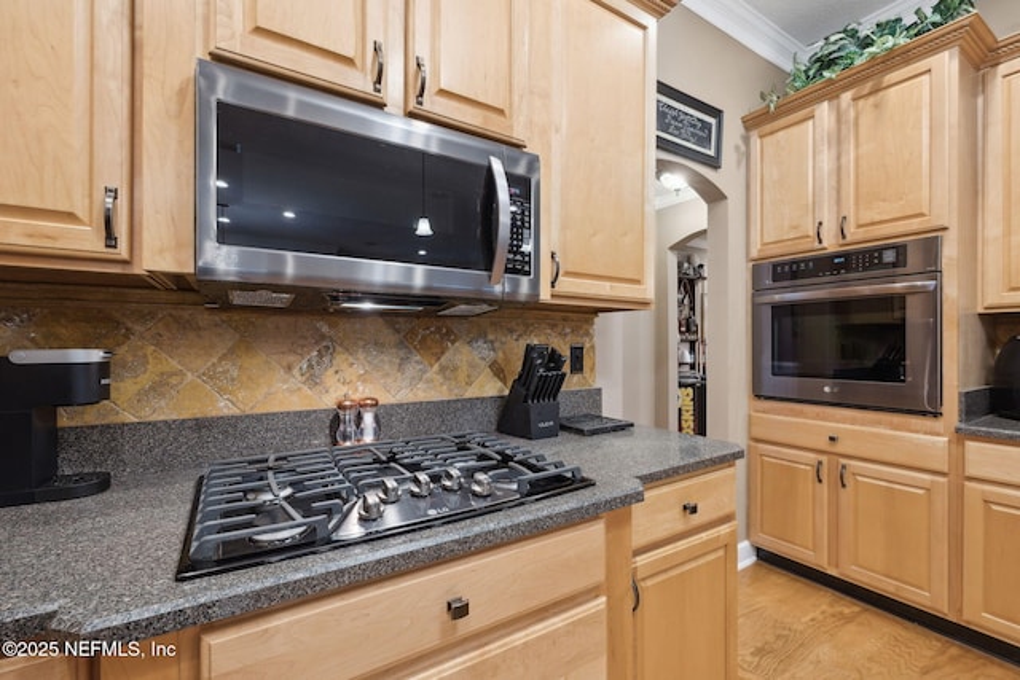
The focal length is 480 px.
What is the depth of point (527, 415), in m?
1.563
